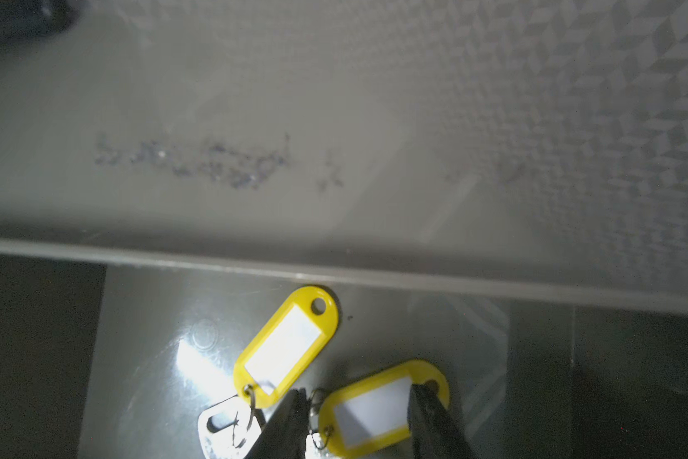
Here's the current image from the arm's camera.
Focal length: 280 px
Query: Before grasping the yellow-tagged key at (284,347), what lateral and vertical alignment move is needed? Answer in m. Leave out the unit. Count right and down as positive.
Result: [-0.021, -0.002]
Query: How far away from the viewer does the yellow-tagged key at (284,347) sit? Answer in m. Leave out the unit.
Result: 0.108
